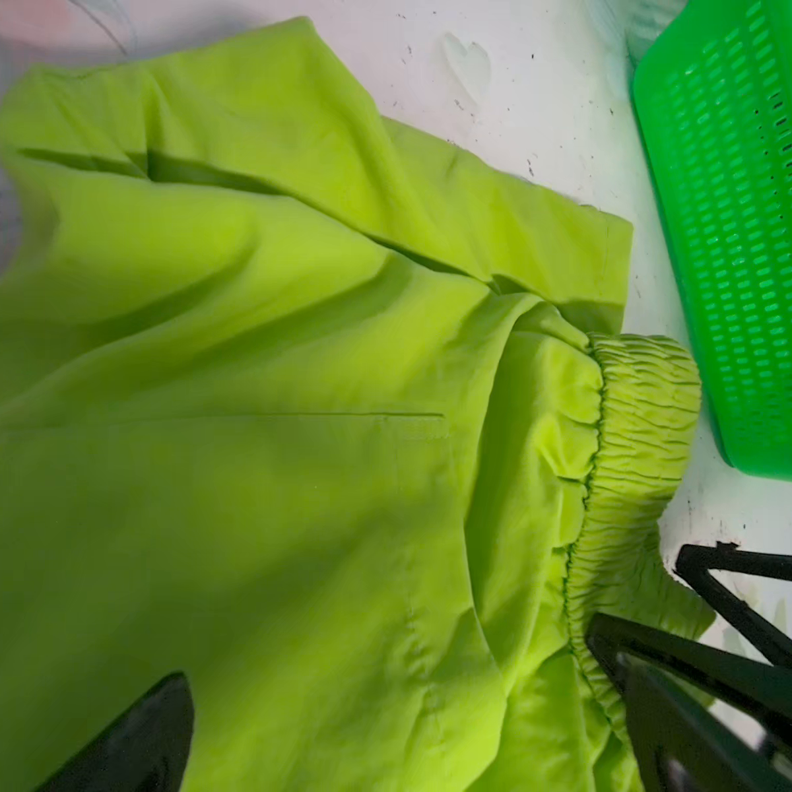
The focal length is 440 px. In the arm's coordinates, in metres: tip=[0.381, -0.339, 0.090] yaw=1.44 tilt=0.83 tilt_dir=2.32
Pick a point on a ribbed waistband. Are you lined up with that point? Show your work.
Ribbed waistband: pixel (620, 581)
Spot straight below the gripper: (334, 642)
Offset right in the image ≈ 0.135 m
Offset up in the image ≈ 0.001 m
Image right, in the arm's axes = (cos(yaw), sin(yaw)) = (cos(1.44), sin(1.44)) = (0.130, 0.991)
Image up, in the arm's axes = (-sin(yaw), cos(yaw)) = (-0.991, 0.130)
Move = offset right × image right + offset up × image up = 0.135 × (0.130, 0.991) + 0.001 × (-0.991, 0.130) = (0.017, 0.134) m
Goal = tip + move = (0.381, -0.339) + (0.017, 0.134) = (0.398, -0.205) m
Distance to move = √(0.017² + 0.134²) = 0.135 m
Lined up (within 0.02 m)? 0.135 ≥ 0.02, so no
